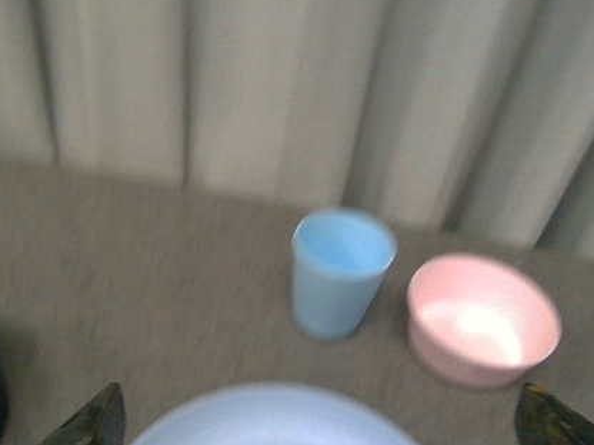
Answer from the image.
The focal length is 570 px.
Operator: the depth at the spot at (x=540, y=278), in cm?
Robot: Approx. 57.7 cm
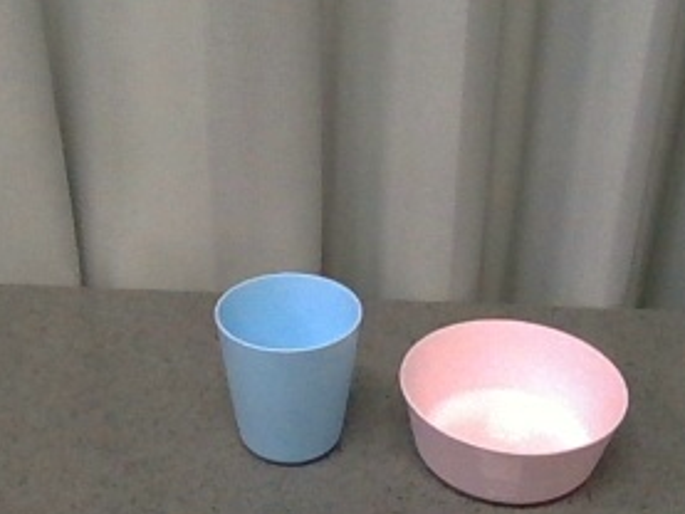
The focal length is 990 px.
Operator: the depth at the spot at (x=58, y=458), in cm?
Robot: Approx. 53.8 cm
